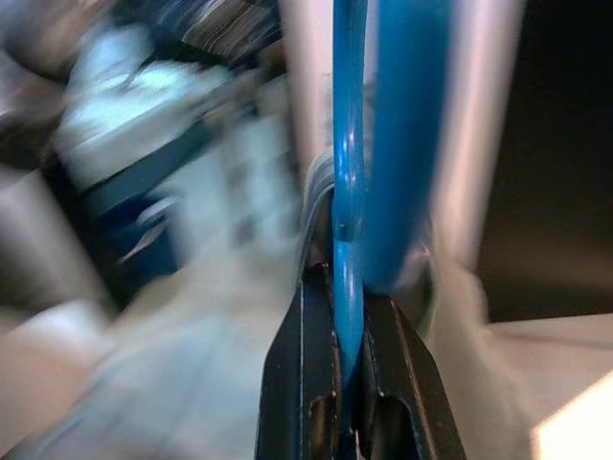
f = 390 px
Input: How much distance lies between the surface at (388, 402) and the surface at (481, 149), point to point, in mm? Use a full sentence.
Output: The distance of the surface at (388, 402) from the surface at (481, 149) is about 810 millimetres.
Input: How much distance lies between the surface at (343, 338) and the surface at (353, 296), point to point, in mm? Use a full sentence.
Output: The distance of the surface at (343, 338) from the surface at (353, 296) is about 8 millimetres.
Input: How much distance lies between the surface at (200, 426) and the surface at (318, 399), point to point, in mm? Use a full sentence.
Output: The distance of the surface at (200, 426) from the surface at (318, 399) is about 869 millimetres.
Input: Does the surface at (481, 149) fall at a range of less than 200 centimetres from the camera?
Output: yes
